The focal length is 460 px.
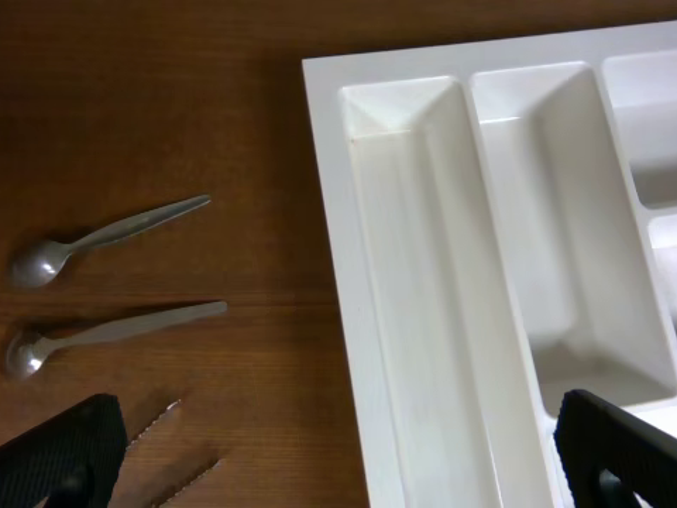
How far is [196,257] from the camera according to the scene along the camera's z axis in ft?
0.949

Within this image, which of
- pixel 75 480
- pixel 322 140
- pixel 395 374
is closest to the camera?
pixel 75 480

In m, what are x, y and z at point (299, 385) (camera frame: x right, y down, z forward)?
(-0.023, 0.079, 0.276)

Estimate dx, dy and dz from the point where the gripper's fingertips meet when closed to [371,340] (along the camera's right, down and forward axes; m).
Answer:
(0.017, 0.010, 0.140)

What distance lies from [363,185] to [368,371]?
126 millimetres

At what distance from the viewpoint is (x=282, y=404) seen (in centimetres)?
27.3

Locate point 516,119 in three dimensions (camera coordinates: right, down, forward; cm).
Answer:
(12.3, -9.3, 31.3)

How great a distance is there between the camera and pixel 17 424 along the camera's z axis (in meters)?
0.265

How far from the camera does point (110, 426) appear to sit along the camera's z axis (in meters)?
0.091

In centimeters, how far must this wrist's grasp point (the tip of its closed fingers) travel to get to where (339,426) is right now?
19.0

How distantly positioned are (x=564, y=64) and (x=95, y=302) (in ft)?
1.050

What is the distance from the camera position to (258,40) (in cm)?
32.3

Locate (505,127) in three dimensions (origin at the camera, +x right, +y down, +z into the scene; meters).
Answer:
(0.115, -0.087, 0.314)

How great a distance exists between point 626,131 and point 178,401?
347mm

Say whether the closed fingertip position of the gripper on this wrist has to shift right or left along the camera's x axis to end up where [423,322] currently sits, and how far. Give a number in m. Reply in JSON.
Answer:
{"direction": "right", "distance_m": 0.053}

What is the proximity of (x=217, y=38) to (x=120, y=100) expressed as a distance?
3.14 inches

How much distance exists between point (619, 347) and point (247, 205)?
247 millimetres

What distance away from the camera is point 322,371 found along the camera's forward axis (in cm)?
27.8

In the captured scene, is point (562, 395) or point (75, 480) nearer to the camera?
point (75, 480)

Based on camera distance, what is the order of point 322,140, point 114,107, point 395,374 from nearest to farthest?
point 322,140
point 395,374
point 114,107

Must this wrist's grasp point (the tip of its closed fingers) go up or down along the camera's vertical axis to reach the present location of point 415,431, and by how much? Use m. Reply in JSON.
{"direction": "down", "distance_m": 0.072}

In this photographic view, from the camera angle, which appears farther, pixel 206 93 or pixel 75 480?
pixel 206 93

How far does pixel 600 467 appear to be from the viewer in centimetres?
8.0

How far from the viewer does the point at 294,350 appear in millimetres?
280

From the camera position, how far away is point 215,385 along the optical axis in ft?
0.899

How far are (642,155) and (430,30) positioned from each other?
173 mm
